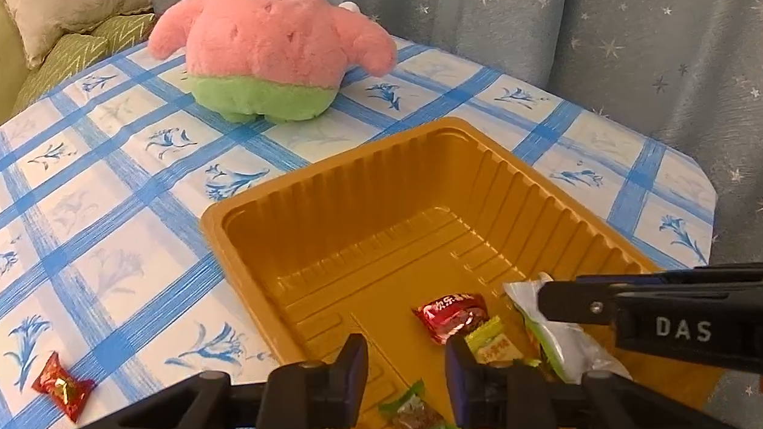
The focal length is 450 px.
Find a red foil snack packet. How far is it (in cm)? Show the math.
Position in the image: (452, 314)
Edges: (425, 328), (484, 301)
Size in the image = sqrt((484 - 425)**2 + (328 - 301)**2) = 65 px
Physical size ~ 4.3 cm
Depth = focal length * physical size / size in the image = 450 * 4.3 / 65 = 29.8 cm
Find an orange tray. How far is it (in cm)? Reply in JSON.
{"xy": [328, 251], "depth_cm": 32.8}
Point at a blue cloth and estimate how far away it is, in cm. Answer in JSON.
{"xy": [71, 246], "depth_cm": 31.9}
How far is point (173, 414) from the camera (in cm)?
7.9
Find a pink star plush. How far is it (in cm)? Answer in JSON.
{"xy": [270, 48], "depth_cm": 36.2}
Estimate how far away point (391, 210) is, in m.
0.350
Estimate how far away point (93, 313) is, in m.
0.278
